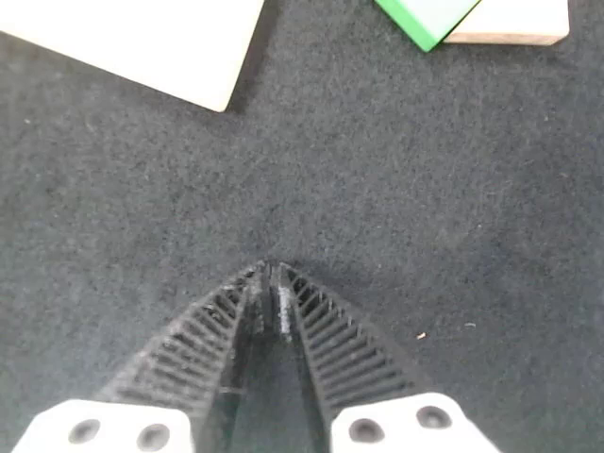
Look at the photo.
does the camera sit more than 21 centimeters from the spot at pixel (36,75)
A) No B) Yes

A)

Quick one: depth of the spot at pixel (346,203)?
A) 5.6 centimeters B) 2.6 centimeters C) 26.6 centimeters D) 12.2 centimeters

D)

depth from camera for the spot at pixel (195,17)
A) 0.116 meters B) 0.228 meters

A)

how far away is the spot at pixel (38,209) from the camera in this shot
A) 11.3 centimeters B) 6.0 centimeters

A)

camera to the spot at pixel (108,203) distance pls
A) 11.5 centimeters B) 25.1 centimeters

A)

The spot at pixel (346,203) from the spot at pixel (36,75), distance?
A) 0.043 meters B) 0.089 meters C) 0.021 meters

B)

